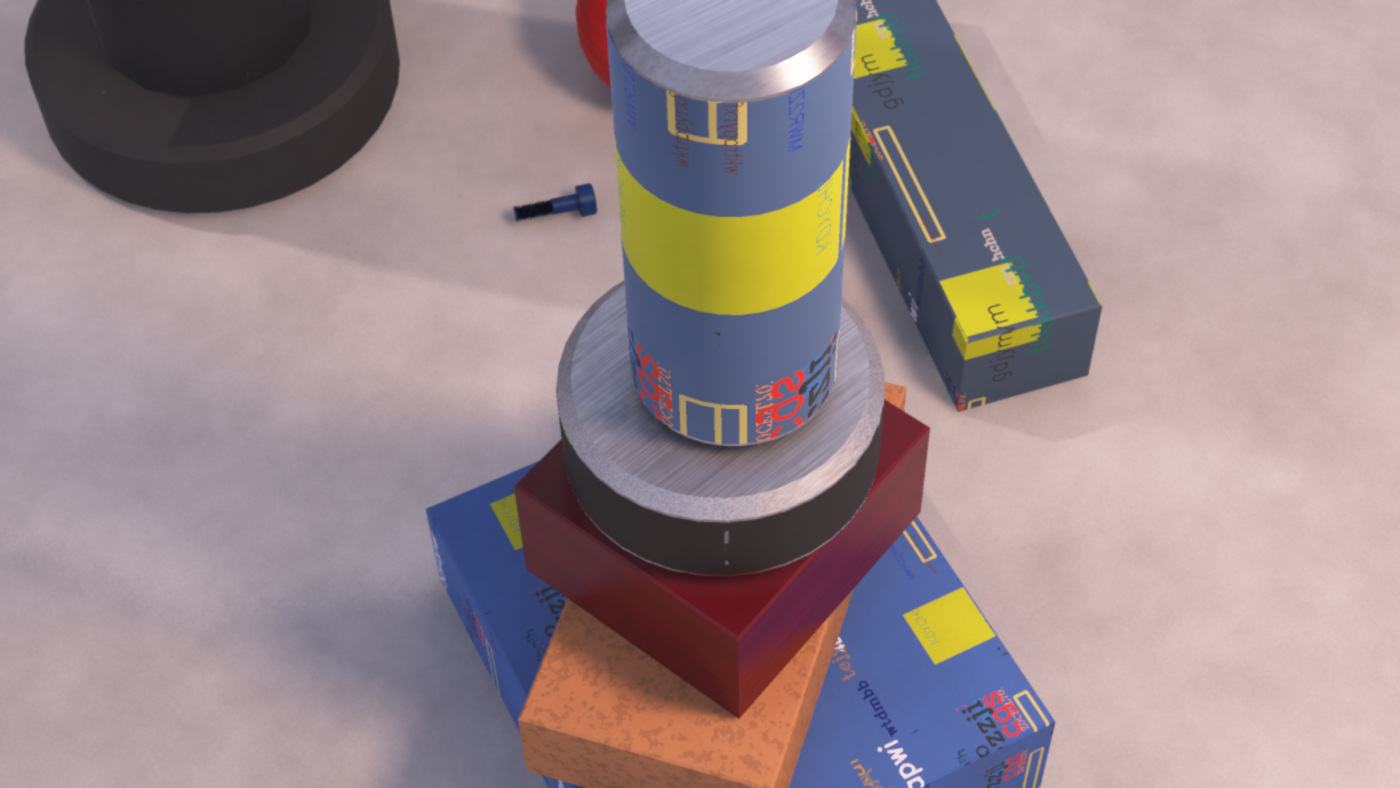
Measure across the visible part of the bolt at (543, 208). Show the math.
Real size ≈ 2.9 cm
Endpoints: (515, 214), (595, 198)
Size in pixels = √((595 - 515)² + (214 - 198)²) = 82 px
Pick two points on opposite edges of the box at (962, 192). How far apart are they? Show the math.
Real size ≈ 5.8 cm
Endpoints: (873, 235), (1023, 163)
Size in pixels = √((1023 - 873)² + (235 - 163)²) = 166 px
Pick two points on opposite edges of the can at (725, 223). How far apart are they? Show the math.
Real size ≈ 5.1 cm
Endpoints: (620, 223), (845, 223)
Size in pixels = 845 - 620 = 225 px
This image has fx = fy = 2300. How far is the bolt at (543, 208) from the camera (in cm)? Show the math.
Distance from the camera = focal length × real size / size in pixels = 2300 × 2.9 / 82 = 81.3 cm
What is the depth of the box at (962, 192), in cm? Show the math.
Distance from the camera = focal length × real size / size in pixels = 2300 × 5.8 / 166 = 80.4 cm
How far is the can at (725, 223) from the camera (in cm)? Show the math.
Distance from the camera = focal length × real size / size in pixels = 2300 × 5.1 / 225 = 52.1 cm
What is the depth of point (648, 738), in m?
0.62
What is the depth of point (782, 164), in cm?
49.0
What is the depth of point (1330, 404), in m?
0.77
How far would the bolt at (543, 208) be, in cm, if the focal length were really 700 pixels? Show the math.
Distance from the camera = focal length × real size / size in pixels = 700 × 2.9 / 82 = 24.8 cm
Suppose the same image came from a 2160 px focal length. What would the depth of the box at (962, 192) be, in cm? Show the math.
Distance from the camera = focal length × real size / size in pixels = 2160 × 5.8 / 166 = 75.5 cm
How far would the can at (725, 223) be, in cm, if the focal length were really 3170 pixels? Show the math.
Distance from the camera = focal length × real size / size in pixels = 3170 × 5.1 / 225 = 71.9 cm
